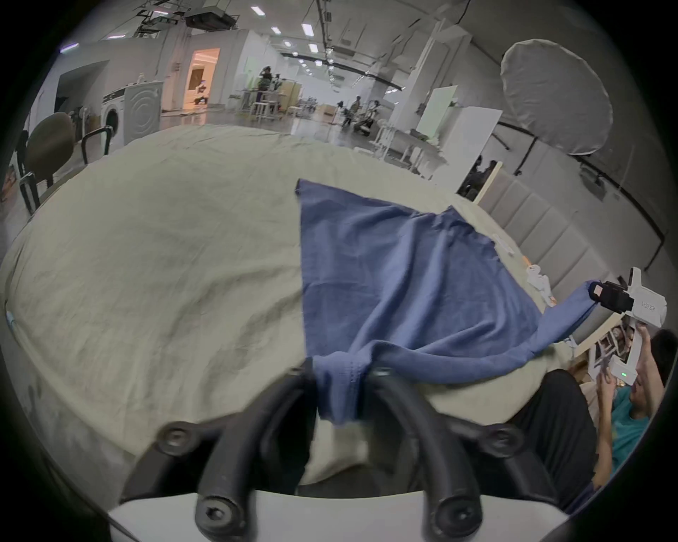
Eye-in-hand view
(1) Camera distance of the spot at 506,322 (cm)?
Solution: 29.9 cm.
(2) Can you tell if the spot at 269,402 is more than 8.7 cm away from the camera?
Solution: No.
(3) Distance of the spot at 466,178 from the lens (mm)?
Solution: 2334 mm.
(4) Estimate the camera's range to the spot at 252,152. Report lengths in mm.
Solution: 484 mm.
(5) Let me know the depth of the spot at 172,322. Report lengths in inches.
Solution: 5.4 in.
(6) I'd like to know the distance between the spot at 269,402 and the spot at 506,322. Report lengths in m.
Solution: 0.431 m.
